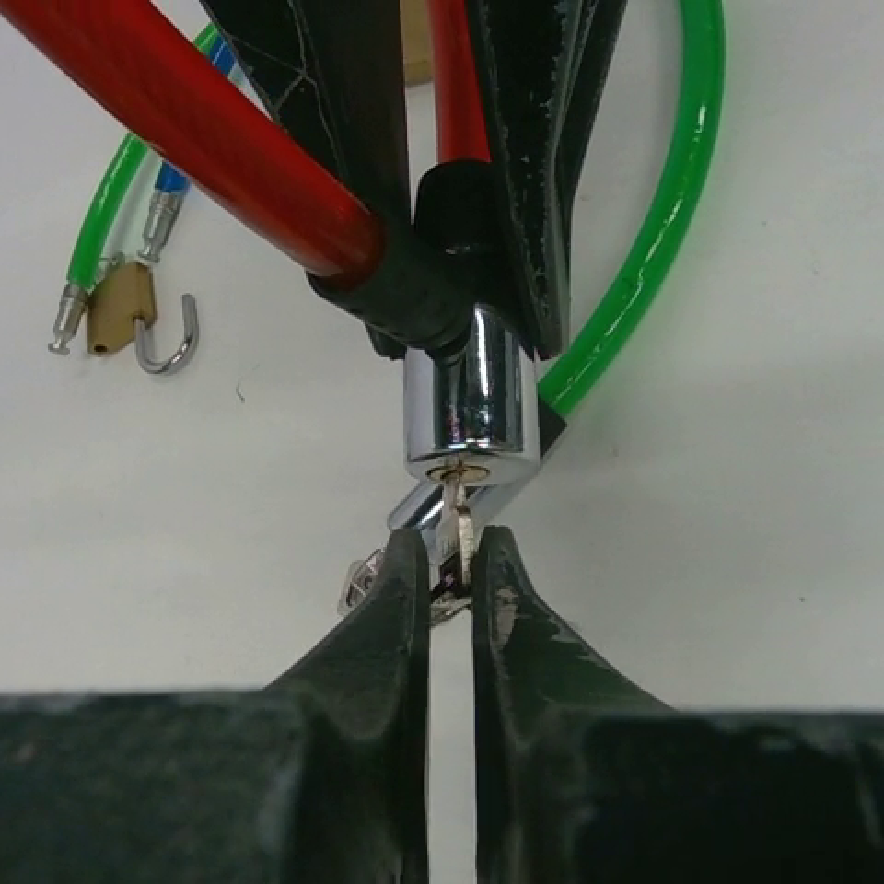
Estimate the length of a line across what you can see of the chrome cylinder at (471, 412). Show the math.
Physical size ~ 2.5 cm
Edge pixels: (469, 342), (474, 485)
Apparent size = sqrt((474 - 469)**2 + (485 - 342)**2) = 143 px
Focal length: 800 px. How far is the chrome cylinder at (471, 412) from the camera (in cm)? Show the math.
Distance from the camera = focal length * physical size / apparent size = 800 * 2.5 / 143 = 14.0 cm
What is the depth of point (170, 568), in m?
0.31
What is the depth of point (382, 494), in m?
0.26
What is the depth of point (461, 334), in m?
0.14
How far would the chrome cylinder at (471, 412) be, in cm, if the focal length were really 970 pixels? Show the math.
Distance from the camera = focal length * physical size / apparent size = 970 * 2.5 / 143 = 17.0 cm
